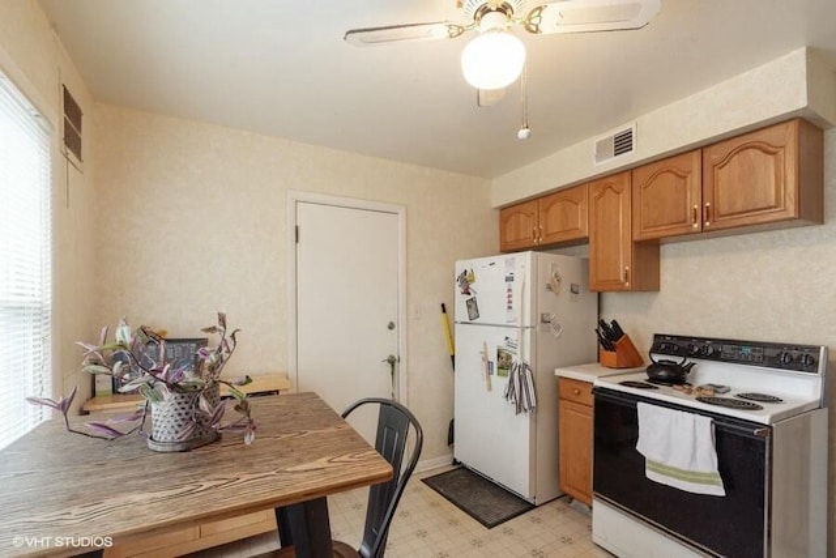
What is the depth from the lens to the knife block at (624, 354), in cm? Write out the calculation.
Edges: (599, 356), (642, 357)
Actual size across the view ≈ 27.5 cm
Apparent size = √((642 − 599)² + (357 − 356)²) = 43 px
Focal length ≈ 400 px
Depth = focal length × actual size / apparent size = 400 × 27.5 / 43 = 255.8 cm
